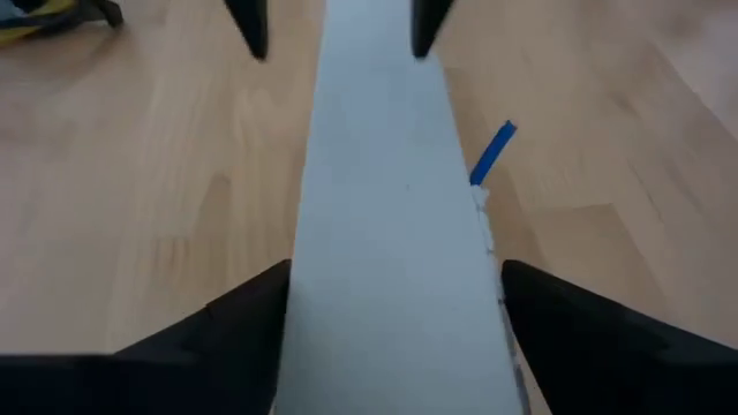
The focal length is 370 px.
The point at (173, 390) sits 4.9 centimeters from the camera.
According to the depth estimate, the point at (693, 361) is 5.3 centimeters from the camera.
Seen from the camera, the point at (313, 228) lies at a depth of 10.3 centimeters.
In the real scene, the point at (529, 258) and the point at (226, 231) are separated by 12.4 centimeters, point to point.
